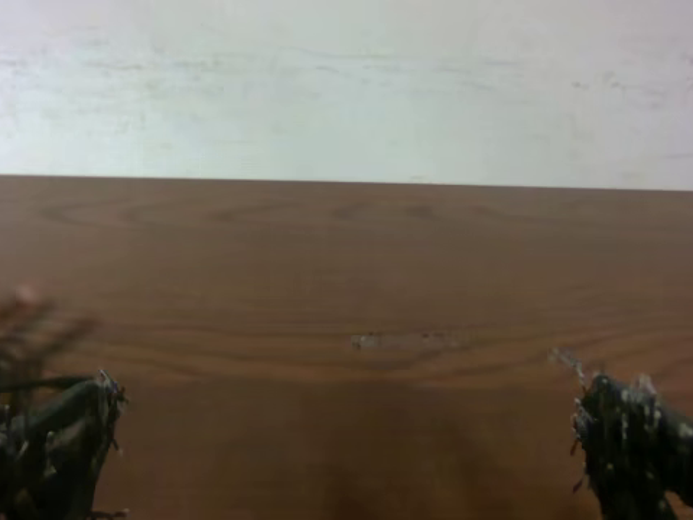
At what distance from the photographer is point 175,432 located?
28.4cm

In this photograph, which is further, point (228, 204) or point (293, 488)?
point (228, 204)

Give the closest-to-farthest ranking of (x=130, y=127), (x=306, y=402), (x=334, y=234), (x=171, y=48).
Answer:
(x=306, y=402) < (x=334, y=234) < (x=171, y=48) < (x=130, y=127)

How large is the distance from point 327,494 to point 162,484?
0.091 metres

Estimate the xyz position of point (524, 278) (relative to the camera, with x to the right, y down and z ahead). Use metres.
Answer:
(0.165, 0.017, 0.438)

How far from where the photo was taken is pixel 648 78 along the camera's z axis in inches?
21.77

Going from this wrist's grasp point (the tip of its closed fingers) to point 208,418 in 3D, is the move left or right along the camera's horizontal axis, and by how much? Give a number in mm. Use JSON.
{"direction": "left", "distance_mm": 84}

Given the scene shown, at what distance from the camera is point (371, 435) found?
28.7 cm

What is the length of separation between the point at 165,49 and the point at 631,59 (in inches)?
21.17

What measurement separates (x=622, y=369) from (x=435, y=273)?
16.7cm

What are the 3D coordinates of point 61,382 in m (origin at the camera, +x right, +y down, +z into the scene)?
(-0.195, 0.083, 0.313)

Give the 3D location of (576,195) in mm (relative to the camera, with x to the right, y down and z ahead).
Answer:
(294, -82, 604)

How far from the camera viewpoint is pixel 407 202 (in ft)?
1.862

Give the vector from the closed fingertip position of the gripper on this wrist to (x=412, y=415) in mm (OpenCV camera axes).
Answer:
(44, 65, 206)

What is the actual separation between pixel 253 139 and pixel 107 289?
270 mm

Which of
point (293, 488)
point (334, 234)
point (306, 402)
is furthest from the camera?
point (334, 234)

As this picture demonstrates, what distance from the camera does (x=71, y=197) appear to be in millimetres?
556

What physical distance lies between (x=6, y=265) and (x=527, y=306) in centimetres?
47.5

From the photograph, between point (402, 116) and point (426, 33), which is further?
point (402, 116)

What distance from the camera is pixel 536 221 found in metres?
0.537

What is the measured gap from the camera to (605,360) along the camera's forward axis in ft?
1.148

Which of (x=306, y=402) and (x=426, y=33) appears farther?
(x=426, y=33)

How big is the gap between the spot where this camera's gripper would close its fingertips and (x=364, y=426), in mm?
209

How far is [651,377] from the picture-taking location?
0.336m

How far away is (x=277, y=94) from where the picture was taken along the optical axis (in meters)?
0.556

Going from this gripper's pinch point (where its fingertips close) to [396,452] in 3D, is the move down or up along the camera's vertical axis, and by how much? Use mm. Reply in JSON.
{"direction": "down", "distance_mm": 80}

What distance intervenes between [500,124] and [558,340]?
310 millimetres
